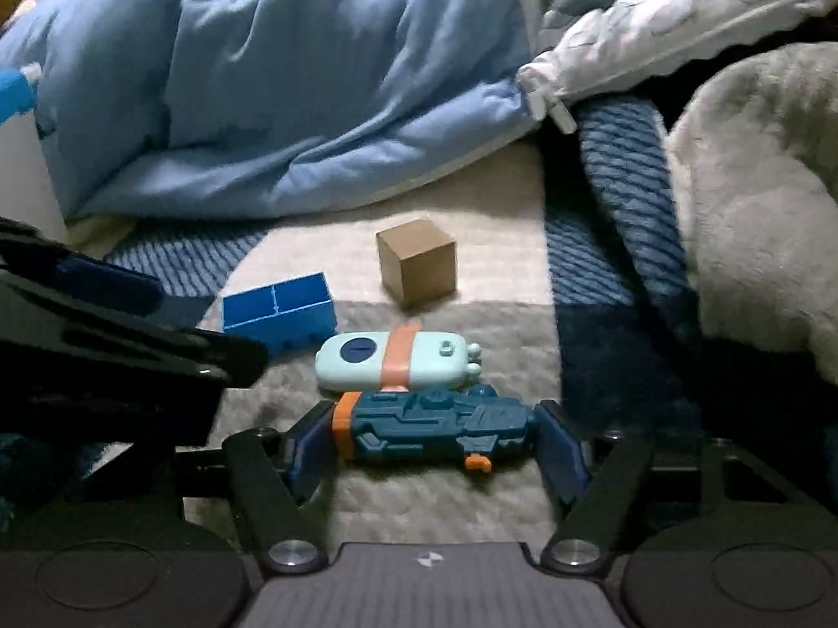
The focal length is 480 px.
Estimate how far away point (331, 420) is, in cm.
14.1
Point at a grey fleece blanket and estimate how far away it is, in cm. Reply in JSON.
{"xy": [797, 187], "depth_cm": 12.5}
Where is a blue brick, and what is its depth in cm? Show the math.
Pixel: (279, 310)
Edges: (269, 285), (288, 356)
Span in pixels = sqrt((288 - 269)^2 + (356 - 285)^2) = 73 px
Physical span ≈ 3.2 cm
Depth = focal length * physical span / span in pixels = 480 * 3.2 / 73 = 21.0 cm
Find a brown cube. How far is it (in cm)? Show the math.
Pixel: (417, 263)
Edges: (407, 221), (429, 303)
Span in pixels = sqrt((429 - 407)^2 + (303 - 221)^2) = 85 px
Physical span ≈ 4.1 cm
Depth = focal length * physical span / span in pixels = 480 * 4.1 / 85 = 23.2 cm
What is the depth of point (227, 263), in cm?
26.5
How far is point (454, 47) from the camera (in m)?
0.256
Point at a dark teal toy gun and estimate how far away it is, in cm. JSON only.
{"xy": [437, 424], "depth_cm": 14.1}
